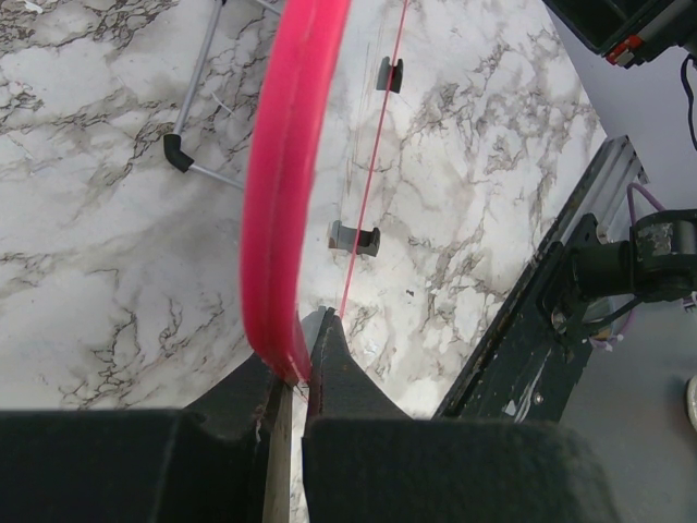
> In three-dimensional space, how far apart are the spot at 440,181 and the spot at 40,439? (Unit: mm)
459mm
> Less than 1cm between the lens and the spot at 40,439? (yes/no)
no
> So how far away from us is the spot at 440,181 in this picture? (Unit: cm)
46.7cm
